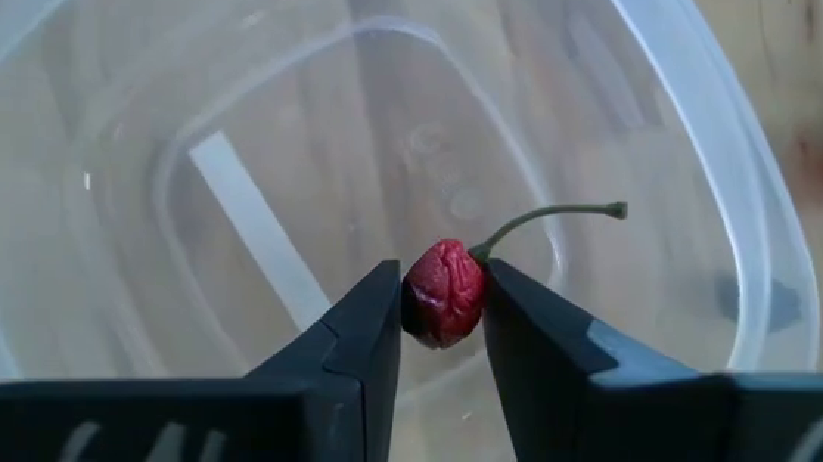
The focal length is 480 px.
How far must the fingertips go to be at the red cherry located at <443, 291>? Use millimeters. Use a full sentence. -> Right now, the red cherry located at <443, 291> is 12 mm from the gripper tips.
